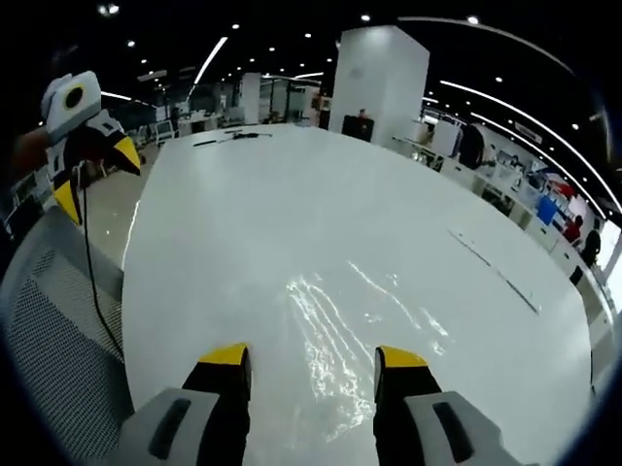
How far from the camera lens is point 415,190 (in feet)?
1.79

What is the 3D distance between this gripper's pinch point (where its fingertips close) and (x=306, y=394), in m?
0.07

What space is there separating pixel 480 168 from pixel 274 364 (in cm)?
257.6

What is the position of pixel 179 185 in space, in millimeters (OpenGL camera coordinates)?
(-327, 160, -421)

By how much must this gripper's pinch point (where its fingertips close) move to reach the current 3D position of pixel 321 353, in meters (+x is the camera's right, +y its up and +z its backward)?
(-0.002, -0.040, -0.045)

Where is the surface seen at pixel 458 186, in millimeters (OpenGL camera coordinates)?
(674, 290, -741)

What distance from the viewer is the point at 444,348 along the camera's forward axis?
178 mm

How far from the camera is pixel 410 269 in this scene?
0.901 feet

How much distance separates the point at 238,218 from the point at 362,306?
0.776ft

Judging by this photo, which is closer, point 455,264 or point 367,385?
point 367,385

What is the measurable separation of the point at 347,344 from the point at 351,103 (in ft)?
10.21

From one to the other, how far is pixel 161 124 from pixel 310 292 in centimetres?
537.4

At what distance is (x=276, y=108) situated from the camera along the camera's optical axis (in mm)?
4886

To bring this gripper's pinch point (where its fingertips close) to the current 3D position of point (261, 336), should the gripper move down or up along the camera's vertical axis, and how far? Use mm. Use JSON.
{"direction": "down", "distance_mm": 27}

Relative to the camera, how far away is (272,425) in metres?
0.12

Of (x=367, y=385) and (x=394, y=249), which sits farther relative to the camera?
(x=394, y=249)

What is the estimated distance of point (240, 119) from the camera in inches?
186.88

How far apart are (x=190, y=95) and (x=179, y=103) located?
0.37 meters

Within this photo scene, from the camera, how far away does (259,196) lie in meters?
0.40

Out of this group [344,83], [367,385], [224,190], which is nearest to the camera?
[367,385]

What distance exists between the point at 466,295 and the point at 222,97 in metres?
6.61

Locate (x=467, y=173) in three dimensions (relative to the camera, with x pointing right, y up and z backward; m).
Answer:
(1.616, 0.793, -1.569)

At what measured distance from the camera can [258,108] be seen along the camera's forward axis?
194.36 inches

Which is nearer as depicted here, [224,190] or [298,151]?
[224,190]

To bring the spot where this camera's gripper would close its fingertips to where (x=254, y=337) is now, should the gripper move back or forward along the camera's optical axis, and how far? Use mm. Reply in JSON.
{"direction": "forward", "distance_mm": 51}

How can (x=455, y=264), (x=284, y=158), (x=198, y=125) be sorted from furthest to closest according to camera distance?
1. (x=198, y=125)
2. (x=284, y=158)
3. (x=455, y=264)

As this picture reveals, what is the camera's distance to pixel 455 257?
311 mm
